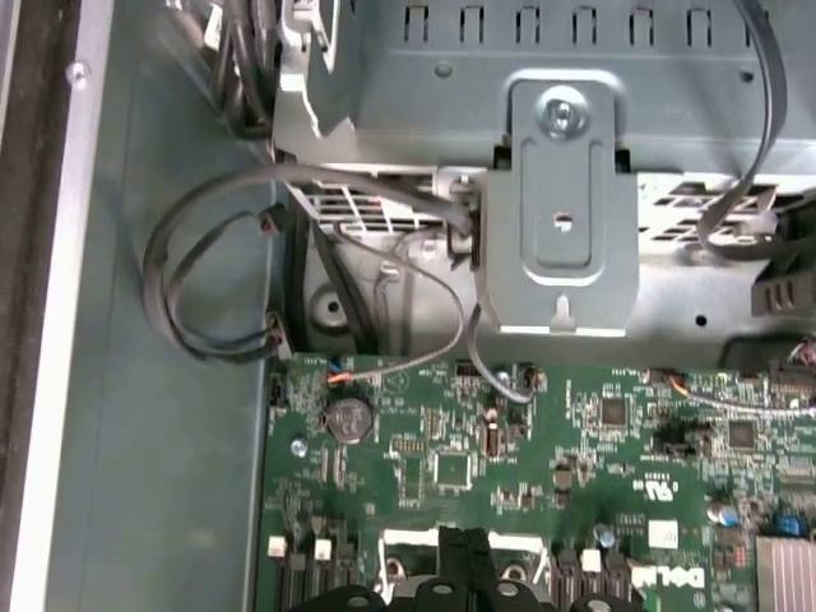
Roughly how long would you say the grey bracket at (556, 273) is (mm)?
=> Approx. 85 mm.
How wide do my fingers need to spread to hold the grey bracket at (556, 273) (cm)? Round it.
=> Approx. 5 cm.
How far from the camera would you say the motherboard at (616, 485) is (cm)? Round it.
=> Approx. 23 cm.
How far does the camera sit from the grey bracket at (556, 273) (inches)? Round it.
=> Approx. 6 in.
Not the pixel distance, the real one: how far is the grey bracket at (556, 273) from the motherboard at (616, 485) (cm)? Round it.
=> Approx. 13 cm.
